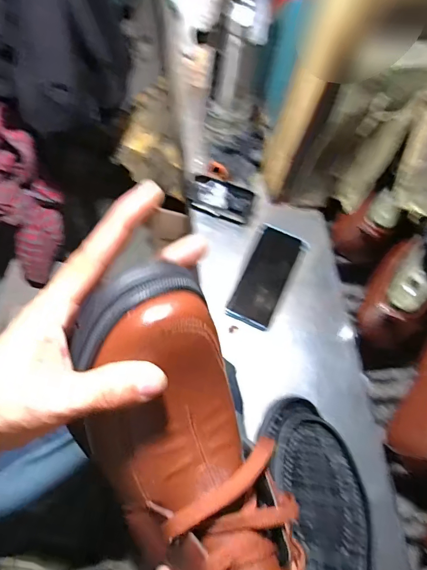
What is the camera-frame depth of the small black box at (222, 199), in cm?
65.3
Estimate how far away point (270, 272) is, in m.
0.61
